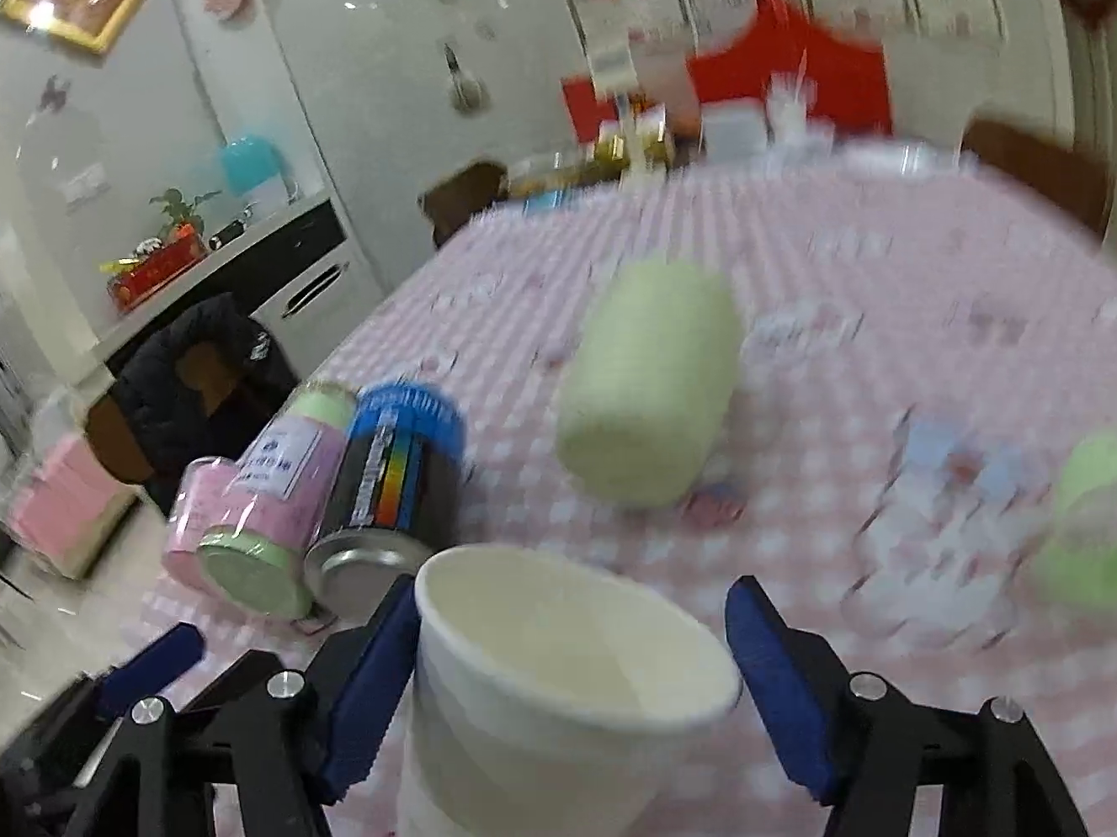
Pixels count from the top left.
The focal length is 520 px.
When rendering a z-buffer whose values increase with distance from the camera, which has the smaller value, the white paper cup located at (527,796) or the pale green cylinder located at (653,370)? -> The white paper cup
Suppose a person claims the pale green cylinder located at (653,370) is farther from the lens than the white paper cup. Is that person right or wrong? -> Right
